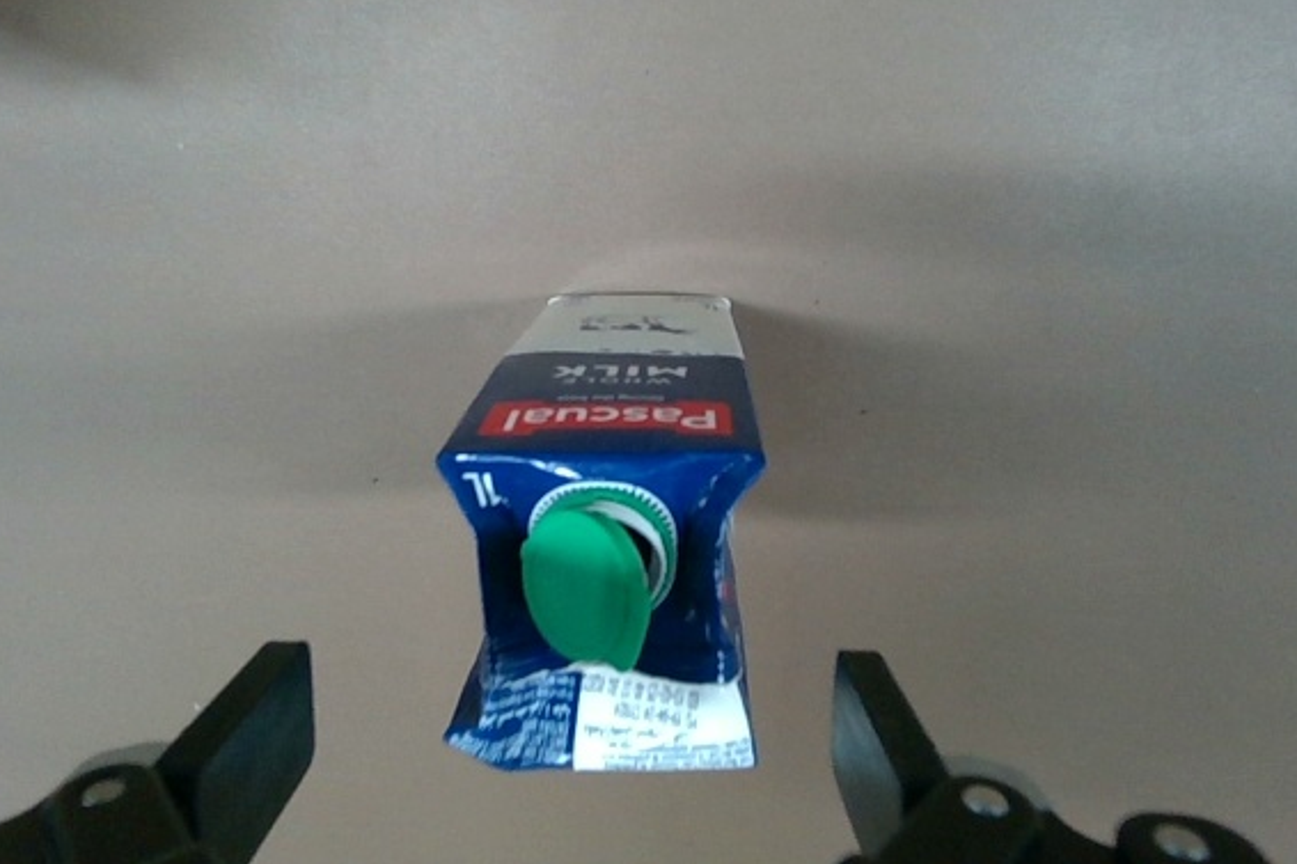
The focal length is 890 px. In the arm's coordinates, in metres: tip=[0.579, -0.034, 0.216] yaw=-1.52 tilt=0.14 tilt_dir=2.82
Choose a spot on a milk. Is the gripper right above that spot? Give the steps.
Milk: at (606, 491)
Spot straight below the gripper: (581, 662)
Error right in the picture ≈ 0.005 m
Error up in the picture ≈ 0.030 m
Picture right, in the arm's axes = (cos(yaw), sin(yaw)) = (cos(-1.52), sin(-1.52)) = (0.051, -0.999)
Picture up, in the arm's axes = (-sin(yaw), cos(yaw)) = (0.999, 0.051)
Move = error right * picture right + error up * picture up = 0.005 * (0.051, -0.999) + 0.030 * (0.999, 0.051) = (0.030, -0.003) m
New position = tip + move = (0.579, -0.034) + (0.030, -0.003) = (0.609, -0.037) m
Distance to move = sqrt(0.030^2 + (-0.003)^2) = 0.030 m
Lined up (within 0.02 m)? 0.030 >= 0.02, so no
